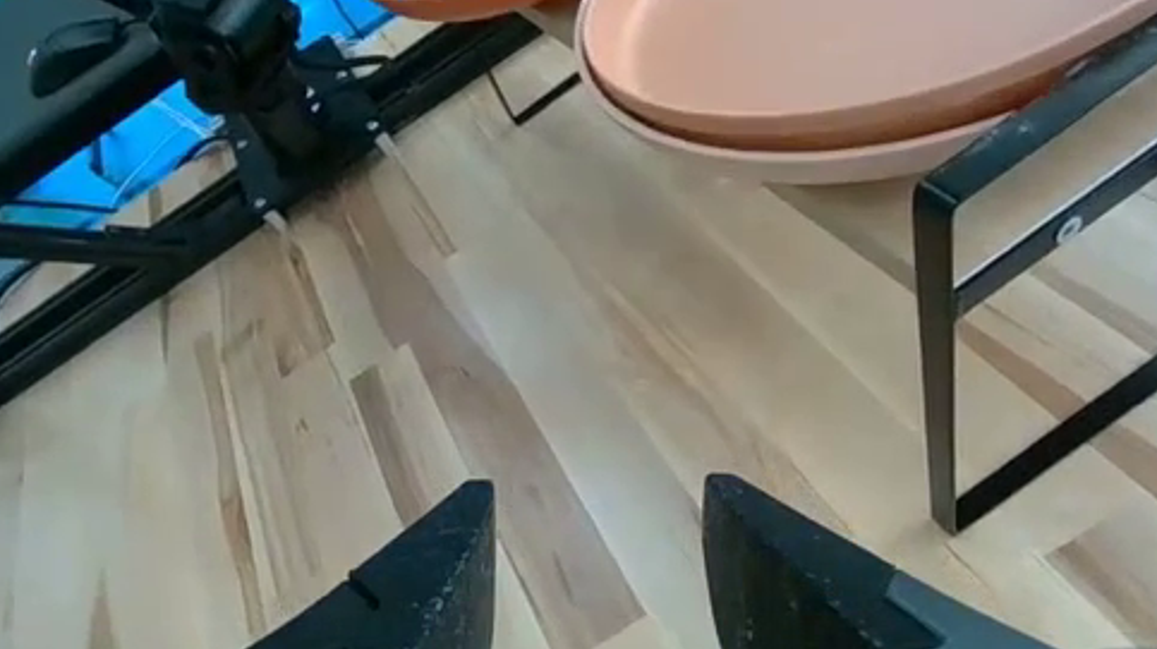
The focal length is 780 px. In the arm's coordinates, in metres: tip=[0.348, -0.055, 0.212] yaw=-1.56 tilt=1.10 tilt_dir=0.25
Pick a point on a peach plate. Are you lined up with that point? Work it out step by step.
Peach plate: at (791, 49)
Spot straight below the gripper: below the image
Error right in the image ≈ 0.055 m
Error up in the image ≈ 0.181 m
Image right, in the arm's axes = (cos(yaw), sin(yaw)) = (cos(-1.56), sin(-1.56)) = (0.011, -1.000)
Image up, in the arm's axes = (-sin(yaw), cos(yaw)) = (1.000, 0.011)
Move = error right × image right + error up × image up = 0.055 × (0.011, -1.000) + 0.181 × (1.000, 0.011) = (0.182, -0.053) m
Target = tip + move = (0.348, -0.055) + (0.182, -0.053) = (0.530, -0.108) m
Distance to move = √(0.182² + (-0.053)²) = 0.190 m
Lined up (within 0.02 m)? 0.190 ≥ 0.02, so no
